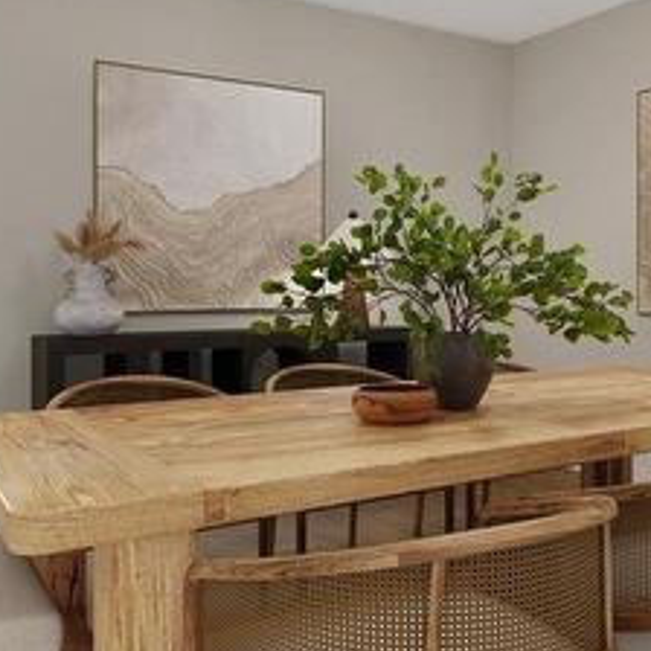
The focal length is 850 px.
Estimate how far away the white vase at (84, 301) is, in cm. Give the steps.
Opposite edges: (88, 261), (88, 334)
True size ~ 30.1 cm
Size in pixels = 334 - 261 = 73 px
Distance = focal length * true size / size in pixels = 850 * 30.1 / 73 = 350.5 cm
